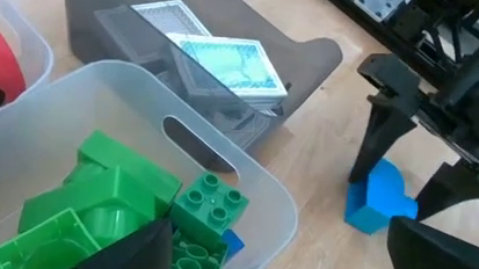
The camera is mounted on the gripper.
camera proximity the green brick @ (x=211, y=204) vs the shorter blue brick @ (x=378, y=202): The green brick.
